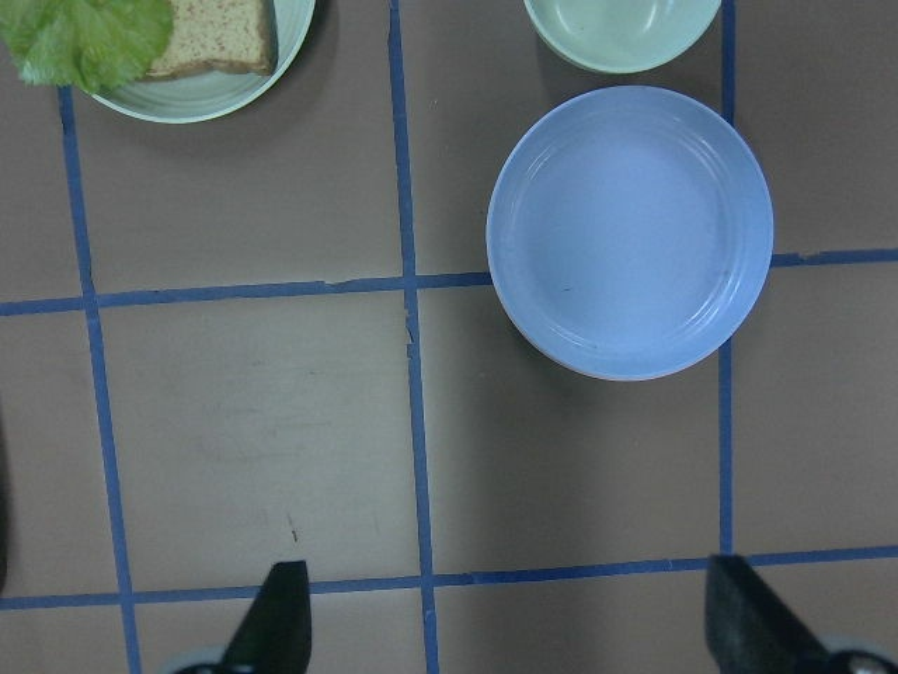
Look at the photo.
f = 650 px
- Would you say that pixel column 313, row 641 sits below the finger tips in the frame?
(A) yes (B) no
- (A)
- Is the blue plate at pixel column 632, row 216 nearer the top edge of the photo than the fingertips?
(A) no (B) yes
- (B)
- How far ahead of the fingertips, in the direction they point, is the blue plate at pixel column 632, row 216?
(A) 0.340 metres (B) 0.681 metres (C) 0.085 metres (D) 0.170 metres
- (A)
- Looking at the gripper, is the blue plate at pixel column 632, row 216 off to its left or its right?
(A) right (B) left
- (A)
